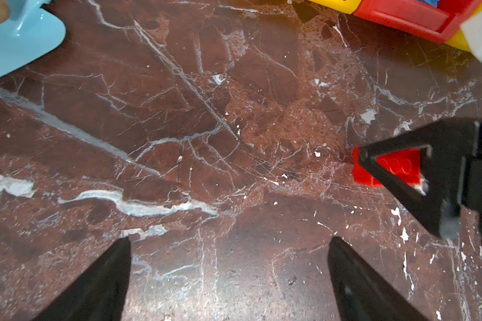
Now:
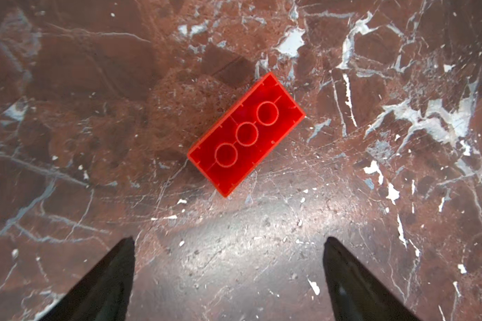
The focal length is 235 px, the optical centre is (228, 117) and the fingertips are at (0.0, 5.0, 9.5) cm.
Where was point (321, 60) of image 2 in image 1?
[381, 133]
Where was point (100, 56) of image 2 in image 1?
[271, 73]
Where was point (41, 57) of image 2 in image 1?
[242, 58]
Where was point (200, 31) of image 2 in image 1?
[325, 86]
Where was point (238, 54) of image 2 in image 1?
[340, 107]
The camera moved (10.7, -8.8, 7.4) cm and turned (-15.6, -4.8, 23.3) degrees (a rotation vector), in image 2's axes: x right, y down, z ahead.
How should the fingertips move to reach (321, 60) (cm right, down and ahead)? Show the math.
In image 1: (381, 133)
Lens distortion: small
With the camera's turn undone = (381, 133) rotated by (15.6, 4.8, -23.3) degrees = (400, -6)
Disparity in x = 400 − 321 = 79 px
Pixels from centre = 400 − 228 = 172 px
Depth = (focal length × move right − pixels from centre × move ahead) / disparity = (235 × 10.7 − 172 × 7.4) / 79 = (2514.5 − 1272.8) / 79 = 1241.7 / 79 = 15.7 cm
Right of the camera ≈ 6.3 cm
Down from the camera ≈ -3.6 cm
Offset = (right, down, depth) − fingertips = (6.3, -3.6, 15.7) − (0.0, 5.0, 9.5) = (6.3, -8.6, 6.2) cm
Would the fingertips close on that exact spot? no
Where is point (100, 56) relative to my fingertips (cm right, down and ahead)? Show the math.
In image 1: (271, 73)
Lens distortion: small
With the camera's turn undone = (271, 73) rotated by (15.6, 4.8, -23.3) degrees = (259, -18)
Disparity in x = 259 − 100 = 159 px
Pixels from centre = 259 − 228 = 31 px
Depth = (focal length × move right − pixels from centre × move ahead) / disparity = (235 × 10.7 − 31 × 7.4) / 159 = (2514.5 − 229.4) / 159 = 2285.1 / 159 = 14.4 cm
Right of the camera ≈ -7.9 cm
Down from the camera ≈ -3.5 cm
Offset = (right, down, depth) − fingertips = (-7.9, -3.5, 14.4) − (0.0, 5.0, 9.5) = (-7.9, -8.5, 4.9) cm
Would the fingertips close on that exact spot? no
